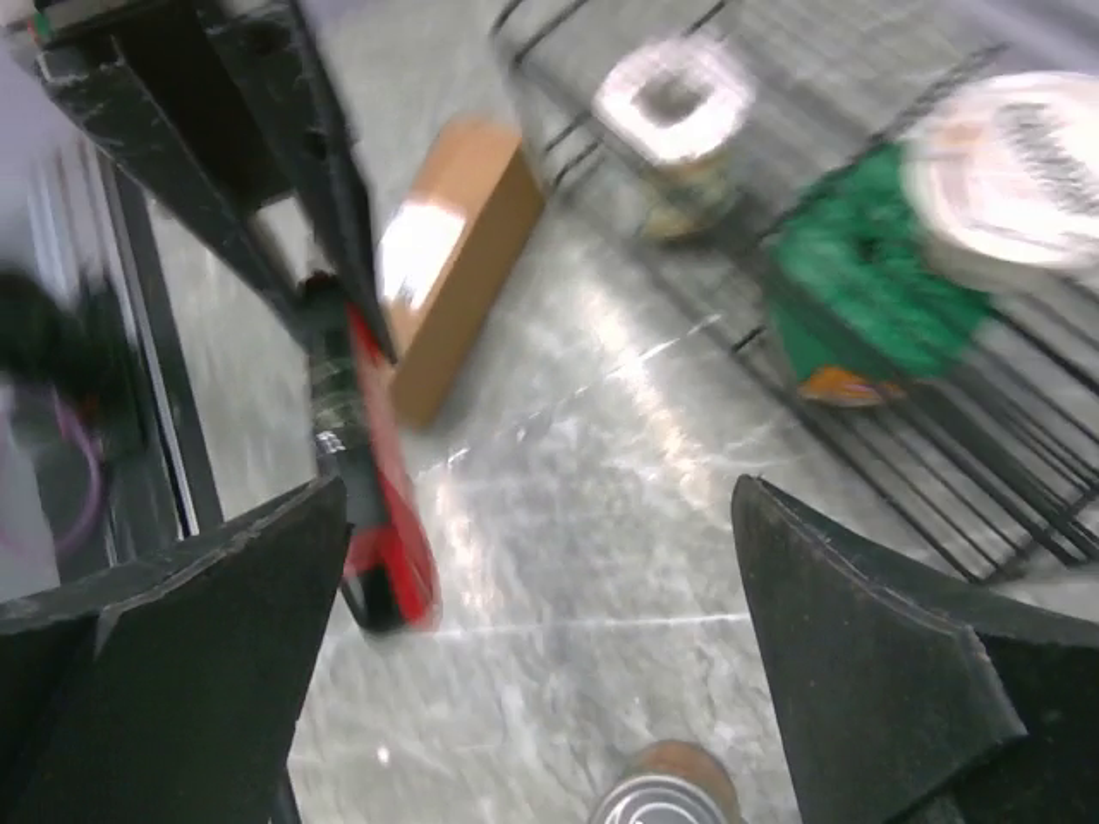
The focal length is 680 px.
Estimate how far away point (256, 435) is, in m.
0.572
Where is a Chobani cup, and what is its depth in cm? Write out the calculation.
Pixel: (1001, 163)
Edge pixels: (1000, 78), (1000, 290)
Span in the image = 290 − 78 = 212 px
Physical span ≈ 9.4 cm
Distance = focal length × physical span ÷ span in the image = 680 × 9.4 ÷ 212 = 30.2 cm
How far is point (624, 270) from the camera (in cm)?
53.6
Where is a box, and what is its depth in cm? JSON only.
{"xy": [452, 244], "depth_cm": 48.8}
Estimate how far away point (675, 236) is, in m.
0.510
